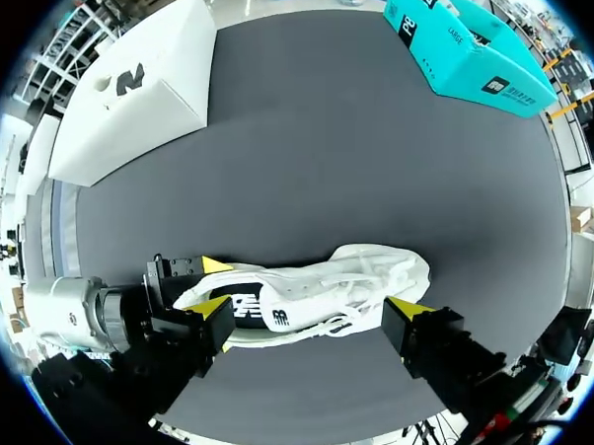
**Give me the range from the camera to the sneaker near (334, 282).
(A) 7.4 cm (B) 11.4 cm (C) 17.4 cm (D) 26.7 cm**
(C)

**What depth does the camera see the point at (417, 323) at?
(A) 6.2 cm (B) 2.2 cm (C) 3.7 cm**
(A)

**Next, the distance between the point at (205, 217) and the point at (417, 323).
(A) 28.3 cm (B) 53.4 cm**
(A)

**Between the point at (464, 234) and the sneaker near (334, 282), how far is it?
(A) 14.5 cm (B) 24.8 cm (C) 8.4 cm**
(B)

